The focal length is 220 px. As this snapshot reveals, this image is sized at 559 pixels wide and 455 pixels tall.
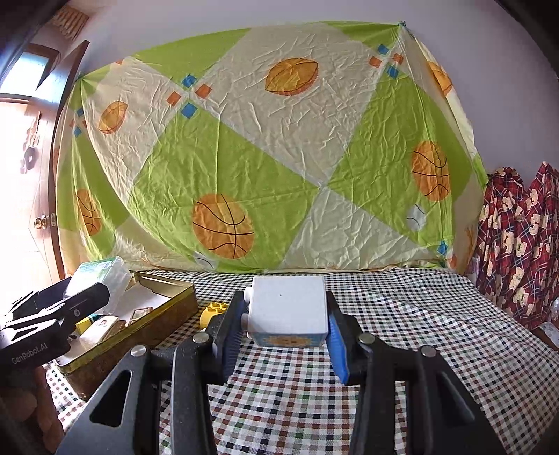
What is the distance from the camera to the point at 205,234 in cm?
50.1

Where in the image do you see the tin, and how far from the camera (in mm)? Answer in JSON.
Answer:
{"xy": [168, 312], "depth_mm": 280}

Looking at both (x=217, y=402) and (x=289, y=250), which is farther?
(x=289, y=250)

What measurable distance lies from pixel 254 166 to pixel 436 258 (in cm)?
52.8

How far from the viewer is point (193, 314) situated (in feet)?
1.124

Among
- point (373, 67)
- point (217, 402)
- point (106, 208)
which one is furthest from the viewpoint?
point (106, 208)

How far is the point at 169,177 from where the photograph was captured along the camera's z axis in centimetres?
47.4

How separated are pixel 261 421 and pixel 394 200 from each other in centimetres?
50.7

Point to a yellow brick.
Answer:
(214, 310)

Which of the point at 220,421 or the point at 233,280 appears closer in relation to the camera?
the point at 220,421

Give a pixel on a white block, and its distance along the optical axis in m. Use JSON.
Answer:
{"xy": [288, 310], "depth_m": 0.095}

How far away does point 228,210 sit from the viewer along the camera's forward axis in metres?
0.489

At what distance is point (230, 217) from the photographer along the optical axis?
19.38 inches

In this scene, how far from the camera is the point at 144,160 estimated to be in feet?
1.528

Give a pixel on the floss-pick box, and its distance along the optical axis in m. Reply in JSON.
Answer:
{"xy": [101, 277], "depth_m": 0.133}

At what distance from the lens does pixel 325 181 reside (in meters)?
0.468

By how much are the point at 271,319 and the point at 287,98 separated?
1.666 feet

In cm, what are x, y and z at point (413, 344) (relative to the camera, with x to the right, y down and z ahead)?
(18.0, 14.1, 23.0)

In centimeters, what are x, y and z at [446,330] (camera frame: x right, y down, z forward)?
(25.2, 13.7, 23.6)

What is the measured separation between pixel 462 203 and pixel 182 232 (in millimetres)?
799

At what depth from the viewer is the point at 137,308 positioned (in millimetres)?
332
